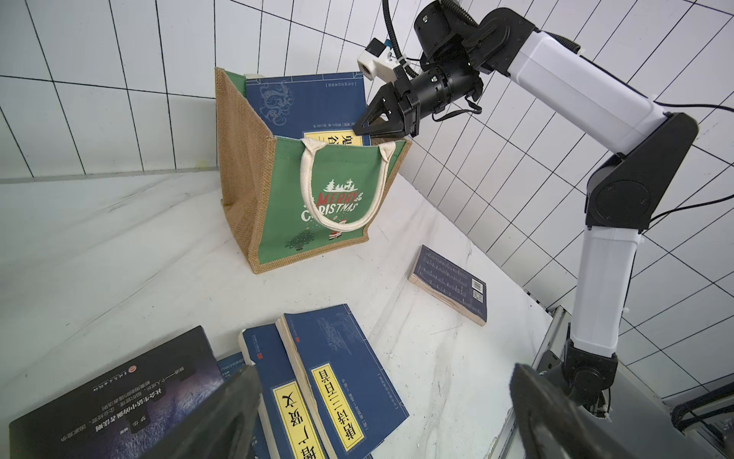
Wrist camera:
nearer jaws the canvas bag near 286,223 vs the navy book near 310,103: canvas bag
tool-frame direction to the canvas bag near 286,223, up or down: down
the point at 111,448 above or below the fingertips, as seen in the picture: below
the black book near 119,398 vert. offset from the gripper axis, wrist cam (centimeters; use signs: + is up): -15.1
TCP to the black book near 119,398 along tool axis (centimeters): 8.7
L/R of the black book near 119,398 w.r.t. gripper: left
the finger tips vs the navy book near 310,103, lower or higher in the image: lower
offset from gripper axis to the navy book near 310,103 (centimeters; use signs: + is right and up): -10.7, 7.3
